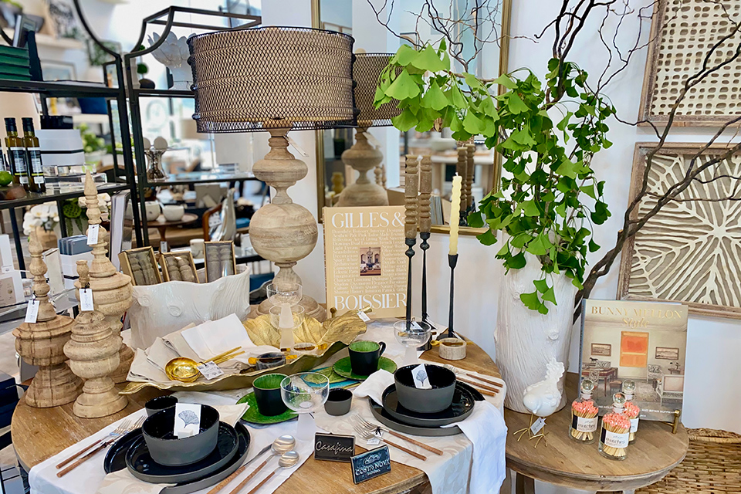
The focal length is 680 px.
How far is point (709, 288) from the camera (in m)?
1.856
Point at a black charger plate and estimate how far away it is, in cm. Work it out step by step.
Location: (185, 471)
Edges: (129, 470), (237, 449)
Size in pixels = sqrt((237 - 129)^2 + (470 - 449)^2) = 110 px
Actual size: about 20.8 cm
Depth = focal length * actual size / size in pixels = 680 * 20.8 / 110 = 128.6 cm
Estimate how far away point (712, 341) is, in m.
1.885
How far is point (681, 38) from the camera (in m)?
1.740
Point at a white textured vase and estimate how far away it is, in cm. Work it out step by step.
Location: (531, 332)
Edges: (522, 412), (539, 262)
Size in pixels = sqrt((539 - 522)^2 + (412 - 262)^2) = 151 px
Actual size: about 37.0 cm
Depth = focal length * actual size / size in pixels = 680 * 37.0 / 151 = 166.6 cm
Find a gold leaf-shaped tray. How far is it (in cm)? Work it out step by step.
Location: (271, 337)
Edges: (120, 393), (363, 323)
Size in pixels = sqrt((363 - 120)^2 + (393 - 323)^2) = 253 px
Actual size: about 66.1 cm
Depth = focal length * actual size / size in pixels = 680 * 66.1 / 253 = 177.7 cm
